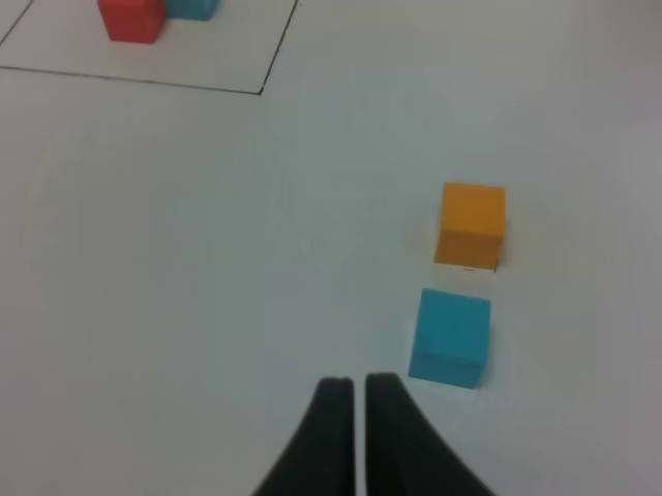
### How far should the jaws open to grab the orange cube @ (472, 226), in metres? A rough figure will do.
roughly 0.04 m

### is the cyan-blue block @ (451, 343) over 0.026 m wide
yep

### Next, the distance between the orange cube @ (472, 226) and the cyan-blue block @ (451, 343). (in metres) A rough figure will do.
roughly 0.08 m

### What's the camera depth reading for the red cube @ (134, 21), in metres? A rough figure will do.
roughly 0.54 m

